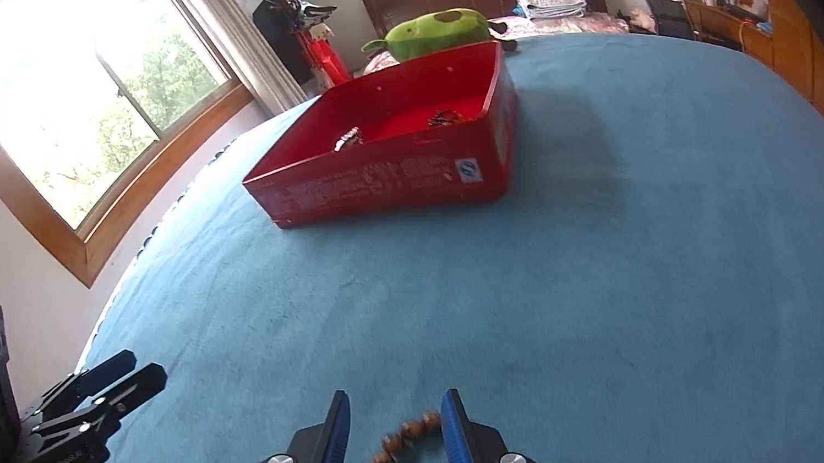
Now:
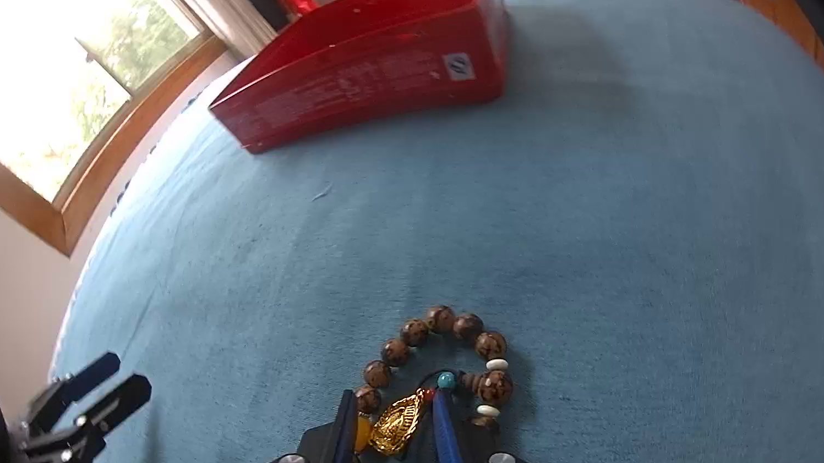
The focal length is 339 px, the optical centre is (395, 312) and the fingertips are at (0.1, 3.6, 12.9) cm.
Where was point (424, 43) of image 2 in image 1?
[439, 149]
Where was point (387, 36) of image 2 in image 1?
[408, 140]
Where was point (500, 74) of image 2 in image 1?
[505, 176]
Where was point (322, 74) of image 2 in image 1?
[349, 168]
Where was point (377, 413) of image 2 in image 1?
out of view
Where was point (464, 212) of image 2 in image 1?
[466, 311]
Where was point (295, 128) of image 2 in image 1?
[322, 211]
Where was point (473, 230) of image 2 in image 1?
[473, 328]
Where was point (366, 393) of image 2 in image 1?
[382, 459]
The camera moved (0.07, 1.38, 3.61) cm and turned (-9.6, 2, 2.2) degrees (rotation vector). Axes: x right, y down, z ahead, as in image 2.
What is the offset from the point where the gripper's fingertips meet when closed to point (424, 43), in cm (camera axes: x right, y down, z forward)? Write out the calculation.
In image 1: (439, 149)
Lens distortion: too large to triangulate
Estimated depth ≈ 15.2 cm
Right of the camera ≈ 1.7 cm
Down from the camera ≈ -15.9 cm
From the fingertips = (right, down, depth) − fingertips = (1.7, -15.9, 15.2) − (0.1, 3.6, 12.9) = (1.6, -19.5, 2.3) cm
Between the fingers? no
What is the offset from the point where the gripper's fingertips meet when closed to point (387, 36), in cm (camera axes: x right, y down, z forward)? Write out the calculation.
In image 1: (408, 140)
Lens distortion: too large to triangulate
Estimated depth ≈ 15.1 cm
Right of the camera ≈ -0.4 cm
Down from the camera ≈ -16.5 cm
From the fingertips = (right, down, depth) − fingertips = (-0.4, -16.5, 15.1) − (0.1, 3.6, 12.9) = (-0.5, -20.1, 2.2) cm
Between the fingers? no
